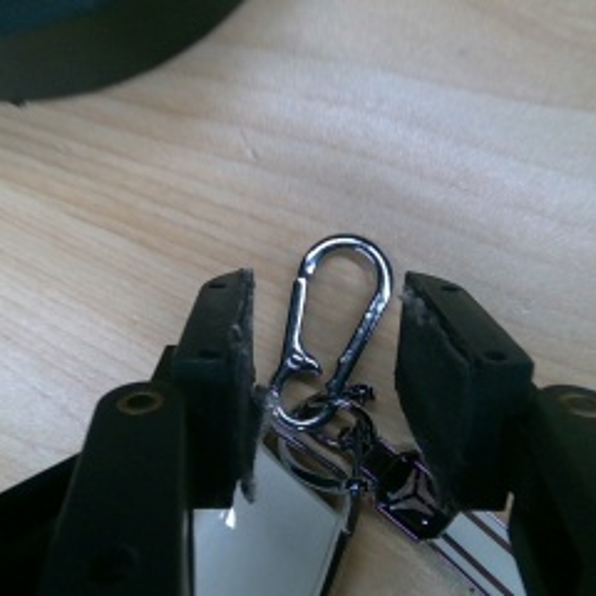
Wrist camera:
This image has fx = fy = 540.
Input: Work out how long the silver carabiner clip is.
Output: 4.7 centimeters
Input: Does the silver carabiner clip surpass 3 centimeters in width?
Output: no
